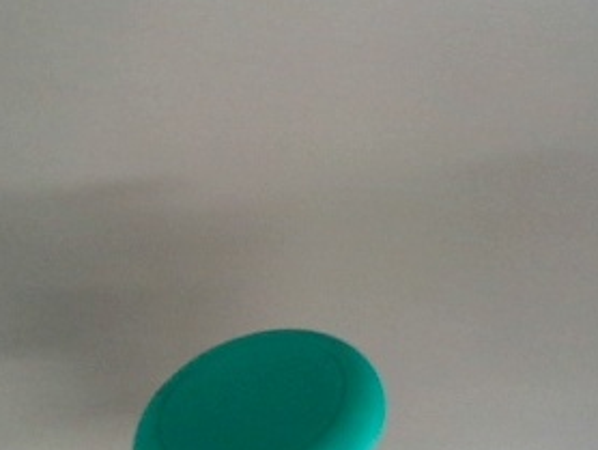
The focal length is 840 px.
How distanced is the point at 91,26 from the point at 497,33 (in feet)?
0.334

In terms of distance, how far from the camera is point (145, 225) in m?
0.226

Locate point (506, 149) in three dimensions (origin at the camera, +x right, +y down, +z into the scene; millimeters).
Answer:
(59, -21, 232)

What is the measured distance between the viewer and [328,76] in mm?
213

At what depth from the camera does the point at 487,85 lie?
0.728 feet

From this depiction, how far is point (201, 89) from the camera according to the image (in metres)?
0.210

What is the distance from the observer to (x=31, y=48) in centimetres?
19.9

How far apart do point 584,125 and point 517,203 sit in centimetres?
3.0

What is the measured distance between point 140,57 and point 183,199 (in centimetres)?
4.0

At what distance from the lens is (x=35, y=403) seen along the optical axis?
248 millimetres

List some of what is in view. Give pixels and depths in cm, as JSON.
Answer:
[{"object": "green-capped button", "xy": [263, 448], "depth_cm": 12.5}]

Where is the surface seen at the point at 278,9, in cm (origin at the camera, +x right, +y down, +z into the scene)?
(-0.5, -5.2, 20.3)

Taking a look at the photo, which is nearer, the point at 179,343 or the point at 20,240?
the point at 20,240

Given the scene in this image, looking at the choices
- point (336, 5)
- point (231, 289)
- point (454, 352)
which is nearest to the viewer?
point (336, 5)

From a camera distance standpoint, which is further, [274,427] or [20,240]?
[20,240]

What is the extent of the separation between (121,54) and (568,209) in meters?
0.136

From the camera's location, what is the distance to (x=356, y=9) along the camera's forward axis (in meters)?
0.206

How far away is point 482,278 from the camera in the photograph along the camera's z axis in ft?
0.830
